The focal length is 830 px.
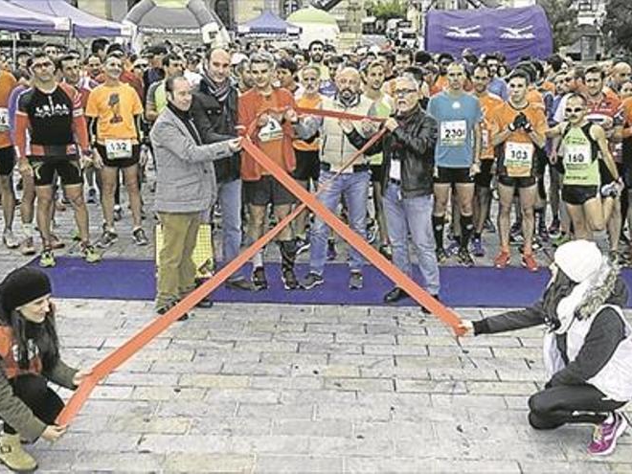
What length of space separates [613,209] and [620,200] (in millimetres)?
672

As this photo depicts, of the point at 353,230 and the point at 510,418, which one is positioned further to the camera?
the point at 353,230

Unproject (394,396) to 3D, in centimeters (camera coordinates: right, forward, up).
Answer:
(47, 494, -96)

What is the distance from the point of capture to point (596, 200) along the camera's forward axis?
7.27 m

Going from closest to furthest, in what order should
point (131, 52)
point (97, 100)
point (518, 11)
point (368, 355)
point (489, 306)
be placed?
point (368, 355) → point (489, 306) → point (97, 100) → point (518, 11) → point (131, 52)

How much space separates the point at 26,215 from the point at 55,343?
4.33m

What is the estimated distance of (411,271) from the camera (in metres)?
7.18

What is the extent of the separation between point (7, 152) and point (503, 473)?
20.6ft

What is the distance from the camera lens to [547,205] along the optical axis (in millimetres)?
9979

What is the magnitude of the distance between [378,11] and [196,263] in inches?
2358

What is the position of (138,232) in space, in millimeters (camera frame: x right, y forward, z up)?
(-1852, 8700, 50)

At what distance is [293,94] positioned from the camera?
821 cm

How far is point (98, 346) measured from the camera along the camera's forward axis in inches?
229

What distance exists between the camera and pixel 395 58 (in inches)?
448

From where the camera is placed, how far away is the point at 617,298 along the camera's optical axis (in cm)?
412

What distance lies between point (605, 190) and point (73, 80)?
5672 mm

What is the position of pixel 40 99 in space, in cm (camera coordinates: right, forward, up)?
(-245, 745, 123)

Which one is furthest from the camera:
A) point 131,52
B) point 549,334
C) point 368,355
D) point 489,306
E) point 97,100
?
point 131,52

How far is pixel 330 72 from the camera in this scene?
1162cm

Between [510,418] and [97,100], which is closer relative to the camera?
[510,418]

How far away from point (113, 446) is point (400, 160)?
3.22 metres

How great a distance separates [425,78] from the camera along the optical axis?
1016cm

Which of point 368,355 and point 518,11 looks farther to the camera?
point 518,11
